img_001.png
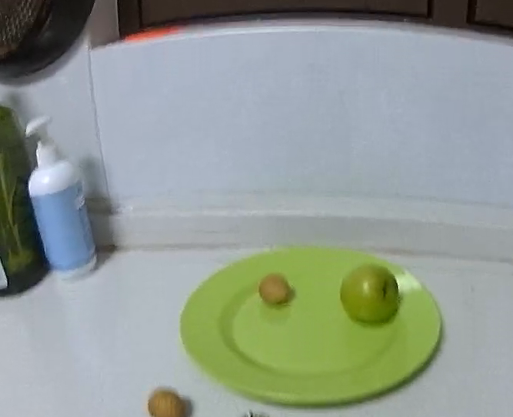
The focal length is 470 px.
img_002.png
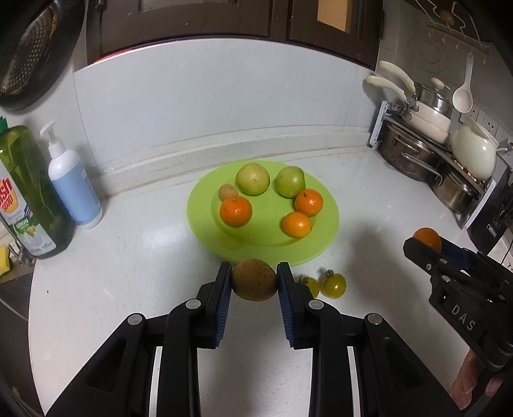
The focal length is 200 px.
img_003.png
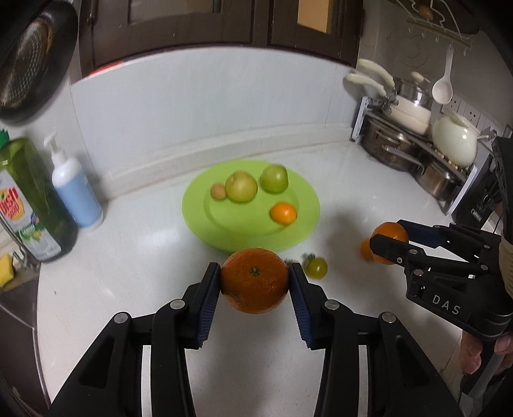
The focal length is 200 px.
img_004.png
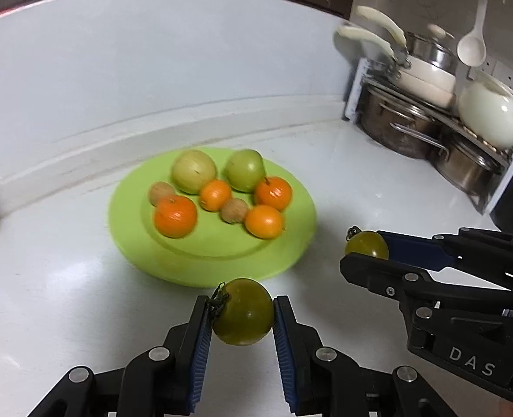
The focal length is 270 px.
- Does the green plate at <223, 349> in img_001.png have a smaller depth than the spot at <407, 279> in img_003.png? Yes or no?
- No
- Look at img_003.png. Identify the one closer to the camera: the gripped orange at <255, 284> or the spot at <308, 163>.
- The gripped orange at <255, 284>
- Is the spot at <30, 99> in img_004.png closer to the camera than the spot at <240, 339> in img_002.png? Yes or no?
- No
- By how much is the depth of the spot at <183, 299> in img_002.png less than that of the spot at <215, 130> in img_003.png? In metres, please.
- 0.178 metres
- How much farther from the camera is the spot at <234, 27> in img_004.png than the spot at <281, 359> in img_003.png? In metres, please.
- 0.167 metres
